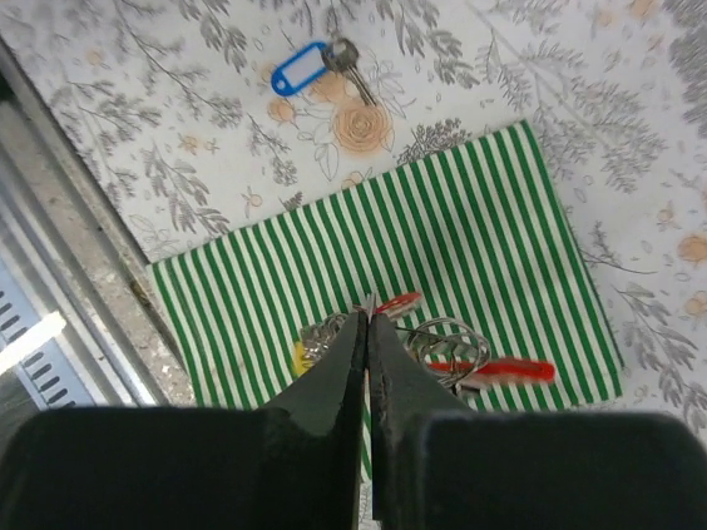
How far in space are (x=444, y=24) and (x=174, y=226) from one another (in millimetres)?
235

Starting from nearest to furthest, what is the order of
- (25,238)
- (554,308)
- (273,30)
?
(554,308) → (273,30) → (25,238)

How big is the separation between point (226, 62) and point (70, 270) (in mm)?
190

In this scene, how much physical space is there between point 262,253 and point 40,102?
20.2 cm

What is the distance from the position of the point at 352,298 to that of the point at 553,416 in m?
0.301

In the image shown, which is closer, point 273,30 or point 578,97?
point 578,97

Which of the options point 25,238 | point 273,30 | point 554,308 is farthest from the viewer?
point 25,238

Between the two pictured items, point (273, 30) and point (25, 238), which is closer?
point (273, 30)

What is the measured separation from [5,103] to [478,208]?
1.158 feet

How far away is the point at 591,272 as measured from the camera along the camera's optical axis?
1.063 feet

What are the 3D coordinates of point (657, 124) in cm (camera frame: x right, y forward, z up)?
(20.2, 31.5, 9.3)

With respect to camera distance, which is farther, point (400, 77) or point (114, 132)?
point (114, 132)

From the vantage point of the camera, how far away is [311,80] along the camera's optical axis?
339mm

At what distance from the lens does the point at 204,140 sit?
0.351 metres

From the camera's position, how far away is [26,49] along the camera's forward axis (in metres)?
0.364

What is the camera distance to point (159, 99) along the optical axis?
1.160 feet

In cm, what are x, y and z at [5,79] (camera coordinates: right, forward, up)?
(-25.7, 36.6, 13.7)

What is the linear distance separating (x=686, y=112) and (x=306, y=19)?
264 millimetres

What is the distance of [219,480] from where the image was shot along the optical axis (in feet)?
0.105

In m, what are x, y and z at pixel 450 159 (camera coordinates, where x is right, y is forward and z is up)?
(0.064, 0.321, 0.070)

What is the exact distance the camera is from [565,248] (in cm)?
30.9

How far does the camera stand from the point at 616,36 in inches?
12.42

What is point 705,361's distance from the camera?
318 mm
